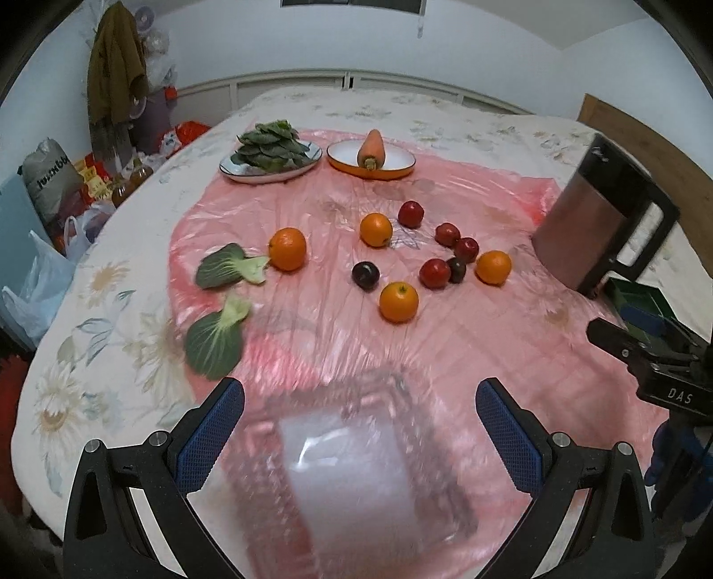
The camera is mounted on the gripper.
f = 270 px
- how far away is pixel (166, 172) from the camera in this shot
Report lengths in m. A rough figure will do.
- 0.45 meters.
- how far away is pixel (419, 412) from the camera in this shot
Report lengths in m. A rough figure will do.
- 0.20 meters.
- how far away is pixel (190, 284) from the camera in this shot
Report lengths in m. A rough figure will do.
- 0.25 meters.
- how far away is pixel (167, 342) from the camera in this shot
Report lengths in m. A rough figure will do.
- 0.21 meters.
- how far away is pixel (130, 314) from the camera in this shot
Report lengths in m. A rough figure will do.
- 0.23 meters.
- how far away is pixel (443, 265) from the camera in this shot
Report lengths in m. A rough figure will do.
- 0.28 meters.
- What is the Euclidean distance between pixel (249, 420) and pixel (419, 412)? Report lengths in m. A rough figure will do.
- 0.13 meters.
- what depth is pixel (249, 420) at
Report lengths in m. A rough figure will do.
- 0.18 meters.
